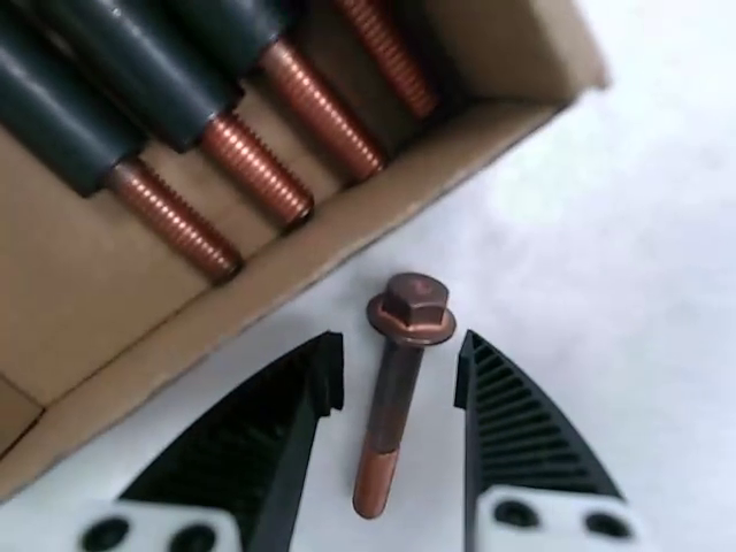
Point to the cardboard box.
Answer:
(345, 223)

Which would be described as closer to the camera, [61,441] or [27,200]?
[61,441]

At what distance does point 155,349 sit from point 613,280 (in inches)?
4.11

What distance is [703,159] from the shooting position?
0.374 feet

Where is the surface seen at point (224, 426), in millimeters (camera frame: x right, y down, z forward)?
(-27, 28, 97)

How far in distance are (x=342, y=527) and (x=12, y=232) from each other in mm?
120

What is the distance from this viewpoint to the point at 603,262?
0.406ft

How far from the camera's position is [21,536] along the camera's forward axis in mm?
162

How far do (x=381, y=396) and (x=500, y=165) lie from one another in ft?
0.204

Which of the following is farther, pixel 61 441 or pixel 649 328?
pixel 649 328

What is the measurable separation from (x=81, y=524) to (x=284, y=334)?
0.221 ft

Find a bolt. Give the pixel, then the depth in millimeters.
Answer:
(396, 398), 127 millimeters

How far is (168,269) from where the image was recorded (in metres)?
0.122

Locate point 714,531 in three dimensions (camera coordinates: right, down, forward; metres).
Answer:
(0.106, 0.078, 0.157)

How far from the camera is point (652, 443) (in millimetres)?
144

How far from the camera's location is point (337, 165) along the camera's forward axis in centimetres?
11.0

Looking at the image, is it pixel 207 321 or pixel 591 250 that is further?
pixel 591 250

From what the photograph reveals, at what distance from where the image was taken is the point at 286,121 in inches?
4.23

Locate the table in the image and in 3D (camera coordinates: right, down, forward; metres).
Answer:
(645, 231), at (0.064, -0.010, 0.121)

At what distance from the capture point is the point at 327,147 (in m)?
0.103
